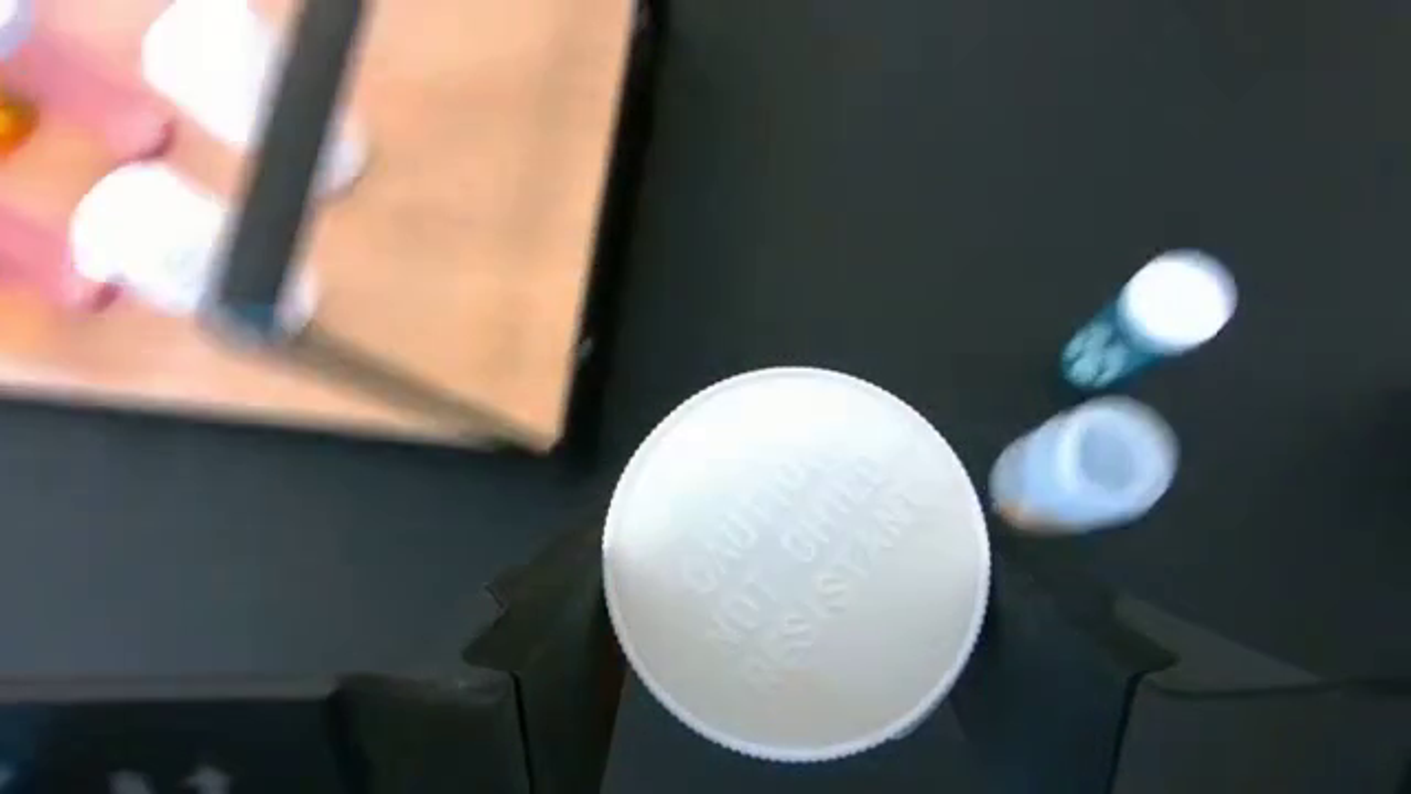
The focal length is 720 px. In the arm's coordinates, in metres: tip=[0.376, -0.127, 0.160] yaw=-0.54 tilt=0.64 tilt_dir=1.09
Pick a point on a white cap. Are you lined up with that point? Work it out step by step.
White cap: pixel (794, 578)
Going straight down, the gripper lands at: (777, 527)
Gap right in the image ≈ 0.001 m
Gap up in the image ≈ -0.009 m
Image right, in the arm's axes = (cos(yaw), sin(yaw)) = (cos(-0.54), sin(-0.54)) = (0.858, -0.514)
Image up, in the arm's axes = (-sin(yaw), cos(yaw)) = (0.514, 0.858)
Move = gap right · image right + gap up · image up = 0.001 · (0.858, -0.514) + (-0.009) · (0.514, 0.858) = (-0.004, -0.008) m
Target = tip + move = (0.376, -0.127) + (-0.004, -0.008) = (0.372, -0.135) m
Length of the move = √((-0.004)² + (-0.008)²) = 0.009 m
Lined up (within 0.02 m)? 0.009 < 0.02, so yes
